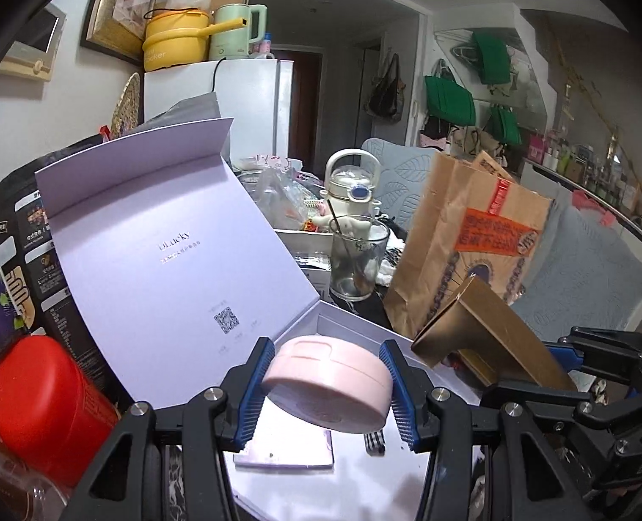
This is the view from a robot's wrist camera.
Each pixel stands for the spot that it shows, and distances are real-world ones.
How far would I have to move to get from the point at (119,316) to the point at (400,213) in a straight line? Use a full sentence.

The point at (119,316) and the point at (400,213) sit about 26.4 inches from each other.

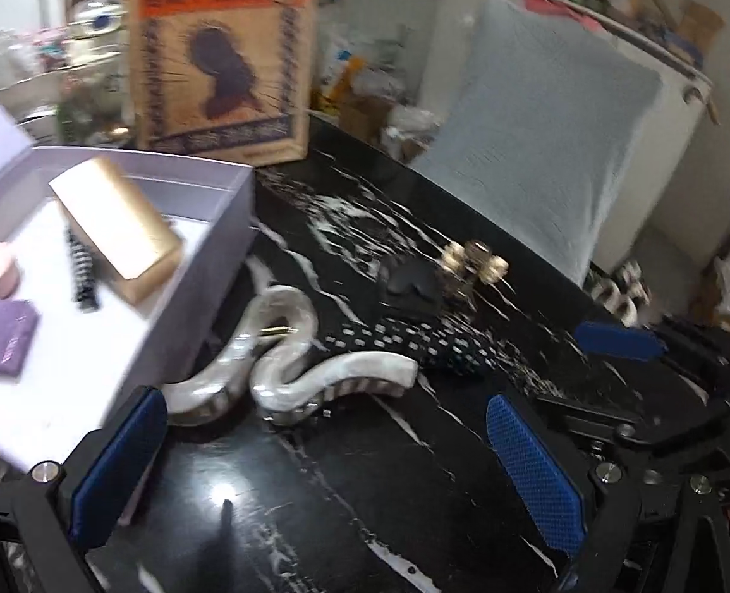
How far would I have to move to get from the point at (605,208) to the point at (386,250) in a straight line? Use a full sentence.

The point at (605,208) and the point at (386,250) sit about 25.6 inches from each other.

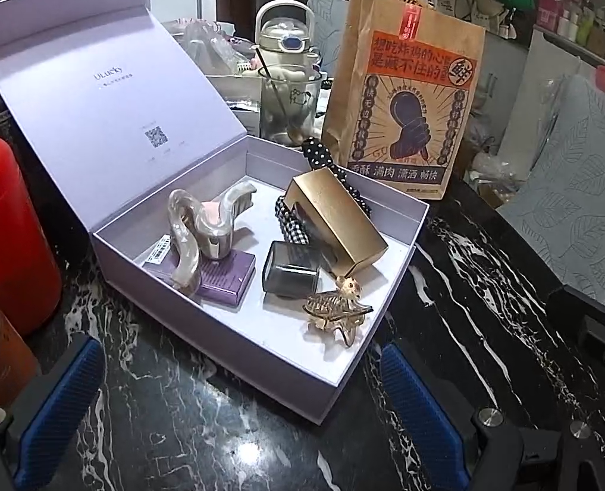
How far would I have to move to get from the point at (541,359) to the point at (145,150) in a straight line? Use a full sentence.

The point at (541,359) and the point at (145,150) sit about 17.1 inches from each other.

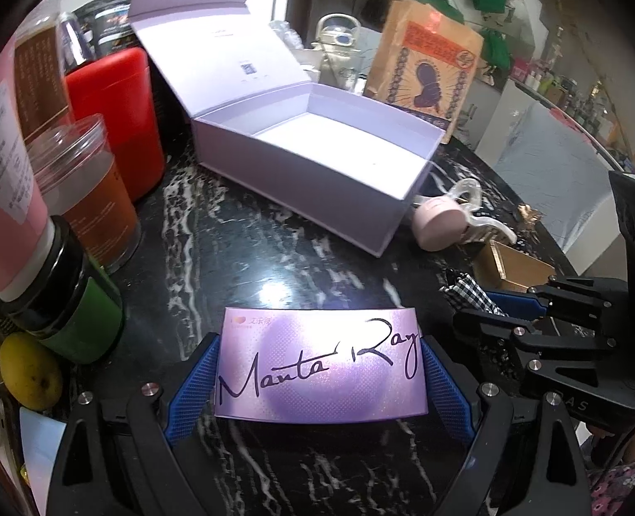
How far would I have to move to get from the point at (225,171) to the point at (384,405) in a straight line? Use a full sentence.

The point at (225,171) and the point at (384,405) sit about 9.7 inches from each other.

